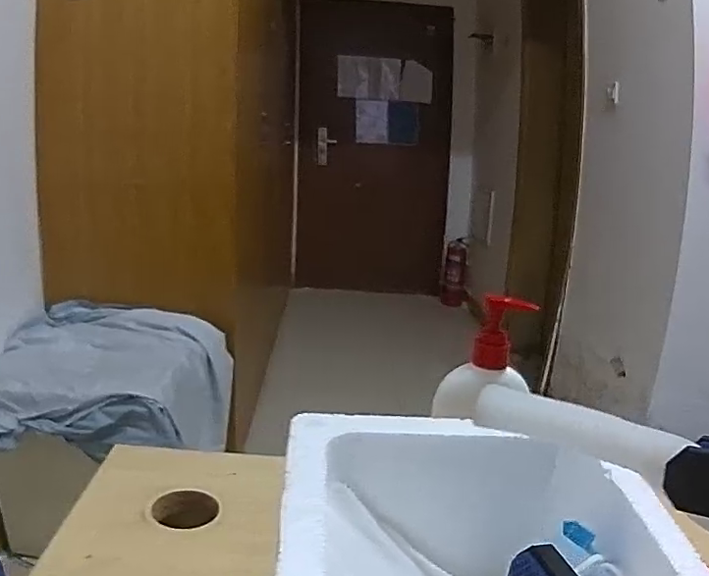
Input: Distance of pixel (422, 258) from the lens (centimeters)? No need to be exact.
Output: 426 centimeters
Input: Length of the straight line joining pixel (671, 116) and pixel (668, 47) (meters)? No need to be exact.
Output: 0.22 meters
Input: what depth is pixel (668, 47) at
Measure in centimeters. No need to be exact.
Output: 159 centimeters
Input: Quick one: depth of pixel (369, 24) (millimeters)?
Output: 3888 millimeters
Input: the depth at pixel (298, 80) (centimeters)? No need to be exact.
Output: 396 centimeters
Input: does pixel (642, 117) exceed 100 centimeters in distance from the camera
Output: Yes
